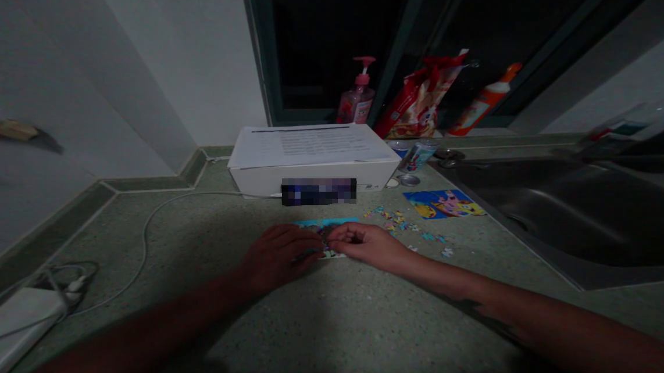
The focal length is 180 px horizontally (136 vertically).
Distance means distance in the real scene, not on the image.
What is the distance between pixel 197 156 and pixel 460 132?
2.788 feet

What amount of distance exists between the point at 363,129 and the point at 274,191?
31.9 centimetres

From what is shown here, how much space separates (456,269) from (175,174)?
0.578 metres

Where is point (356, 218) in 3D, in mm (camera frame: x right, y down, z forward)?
(51, 92, 397)

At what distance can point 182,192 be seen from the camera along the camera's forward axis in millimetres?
396

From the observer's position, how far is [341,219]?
39.1cm

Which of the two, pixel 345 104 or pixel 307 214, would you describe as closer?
pixel 307 214

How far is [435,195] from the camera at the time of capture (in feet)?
1.601

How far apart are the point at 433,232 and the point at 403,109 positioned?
440 mm

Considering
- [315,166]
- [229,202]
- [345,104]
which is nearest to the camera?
[315,166]

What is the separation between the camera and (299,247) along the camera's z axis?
0.235 meters

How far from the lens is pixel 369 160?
1.238 feet

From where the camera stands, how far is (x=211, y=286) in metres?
0.247

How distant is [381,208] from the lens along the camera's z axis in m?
0.427

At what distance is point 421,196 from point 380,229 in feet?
0.815

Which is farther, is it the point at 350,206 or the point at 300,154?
the point at 350,206

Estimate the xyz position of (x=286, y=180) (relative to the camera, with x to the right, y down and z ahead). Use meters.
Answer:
(-0.094, -0.015, 0.362)

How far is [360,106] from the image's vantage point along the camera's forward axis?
1.712ft

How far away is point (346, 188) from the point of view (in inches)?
16.02

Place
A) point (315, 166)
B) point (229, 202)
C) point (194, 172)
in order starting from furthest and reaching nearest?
point (194, 172), point (229, 202), point (315, 166)

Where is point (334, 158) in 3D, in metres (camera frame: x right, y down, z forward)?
(0.003, -0.075, 0.372)

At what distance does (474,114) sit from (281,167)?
65.4 centimetres

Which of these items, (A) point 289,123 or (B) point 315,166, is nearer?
(B) point 315,166
